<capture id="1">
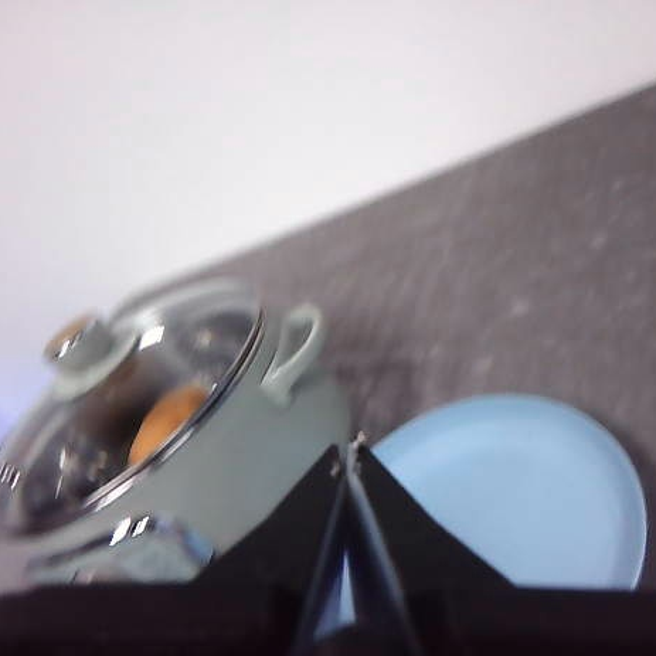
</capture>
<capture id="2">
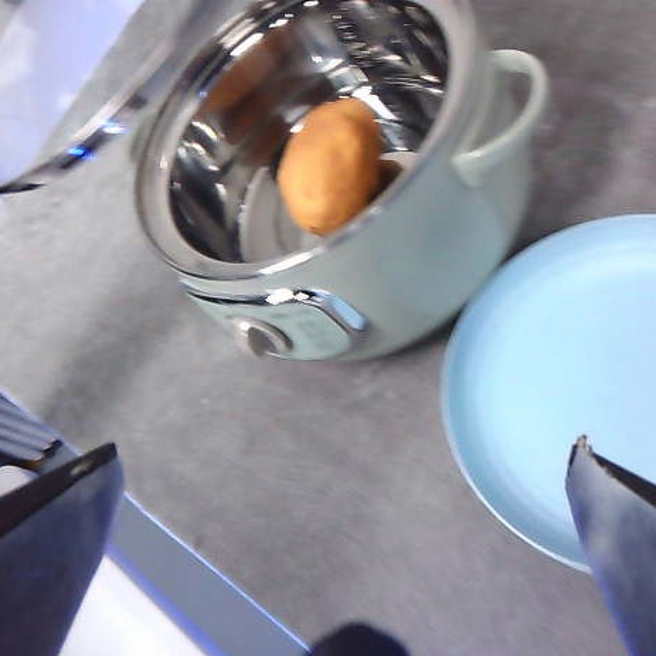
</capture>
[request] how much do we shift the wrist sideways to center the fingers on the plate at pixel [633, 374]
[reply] right 6.3 inches
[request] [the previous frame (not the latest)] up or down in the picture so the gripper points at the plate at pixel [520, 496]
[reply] down
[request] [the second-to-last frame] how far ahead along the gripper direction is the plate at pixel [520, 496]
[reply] approximately 7.8 inches
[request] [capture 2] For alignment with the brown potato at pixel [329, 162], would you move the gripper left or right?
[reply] left
